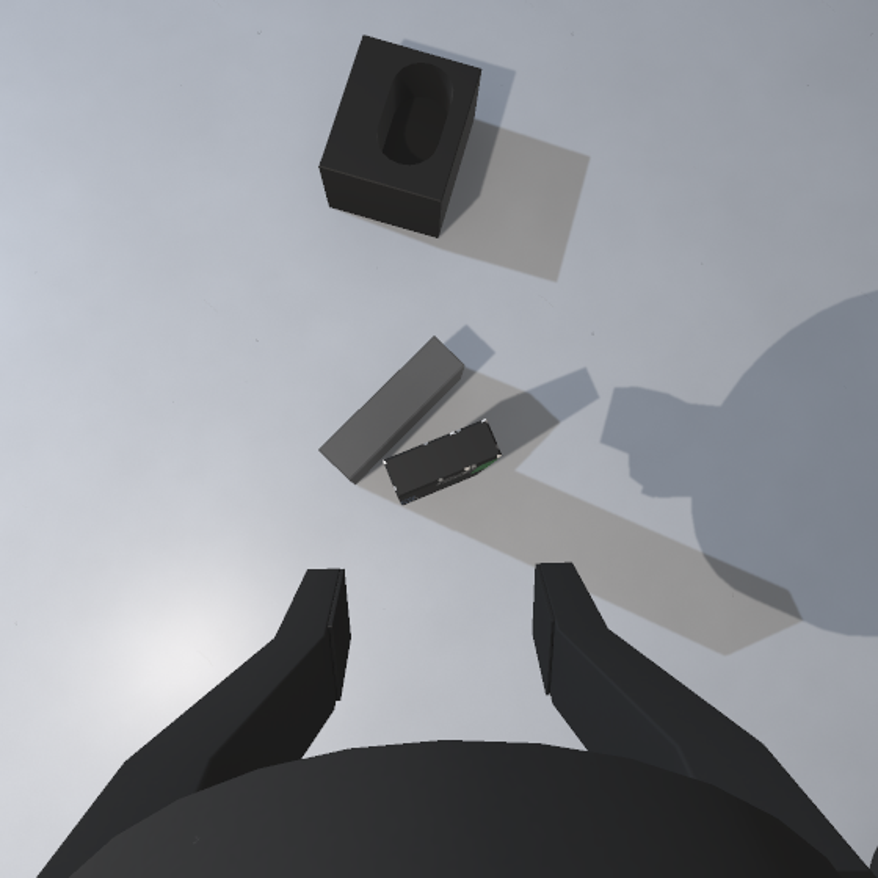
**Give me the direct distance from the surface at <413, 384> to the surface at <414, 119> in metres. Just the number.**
0.133

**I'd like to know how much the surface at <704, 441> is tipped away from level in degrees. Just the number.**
0

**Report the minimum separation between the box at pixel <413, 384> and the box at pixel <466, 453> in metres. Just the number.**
0.009

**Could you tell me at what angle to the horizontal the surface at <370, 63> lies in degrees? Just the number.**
0

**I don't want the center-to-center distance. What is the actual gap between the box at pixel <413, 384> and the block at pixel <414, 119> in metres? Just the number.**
0.057

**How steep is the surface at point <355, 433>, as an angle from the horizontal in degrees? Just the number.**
0

